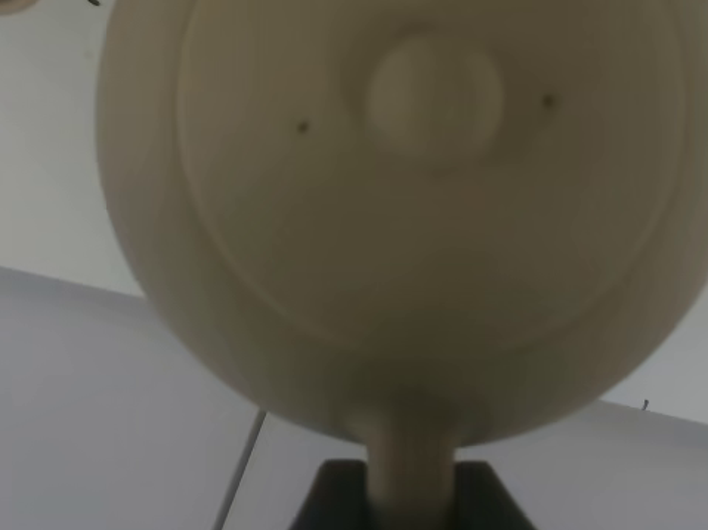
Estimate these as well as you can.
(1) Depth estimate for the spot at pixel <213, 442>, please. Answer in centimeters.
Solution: Roughly 38.3 centimeters.
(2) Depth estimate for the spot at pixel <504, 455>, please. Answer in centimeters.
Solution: Roughly 36.0 centimeters.
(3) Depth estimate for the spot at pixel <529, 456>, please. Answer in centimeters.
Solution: Roughly 36.0 centimeters.
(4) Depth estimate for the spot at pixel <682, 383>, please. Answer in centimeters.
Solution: Roughly 33.3 centimeters.
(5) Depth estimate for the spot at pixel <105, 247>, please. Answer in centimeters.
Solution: Roughly 38.6 centimeters.
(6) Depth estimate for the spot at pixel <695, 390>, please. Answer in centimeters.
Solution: Roughly 33.2 centimeters.
